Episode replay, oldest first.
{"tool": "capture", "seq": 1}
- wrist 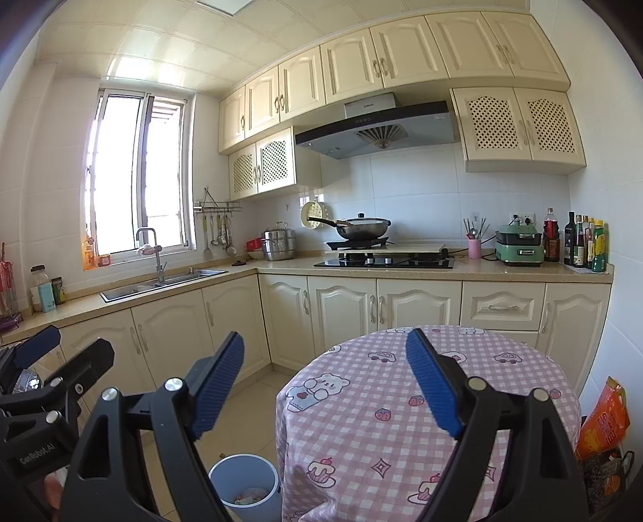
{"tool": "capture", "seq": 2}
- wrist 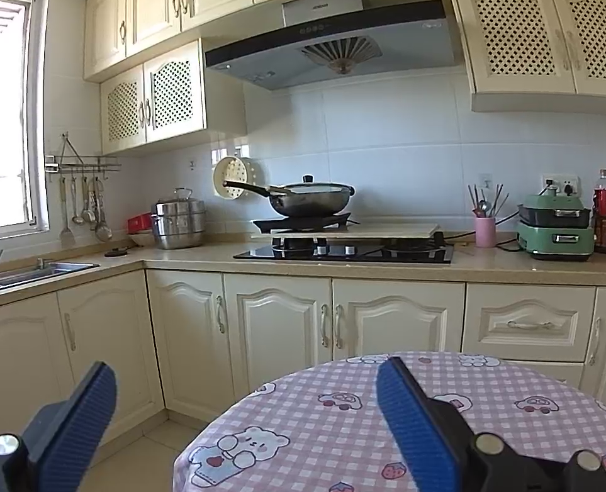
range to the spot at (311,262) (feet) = 4.1
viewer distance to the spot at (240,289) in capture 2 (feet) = 4.4
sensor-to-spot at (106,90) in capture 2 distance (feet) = 6.1
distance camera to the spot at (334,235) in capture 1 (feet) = 6.3
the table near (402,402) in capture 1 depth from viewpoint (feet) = 1.2
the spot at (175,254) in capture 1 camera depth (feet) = 5.4
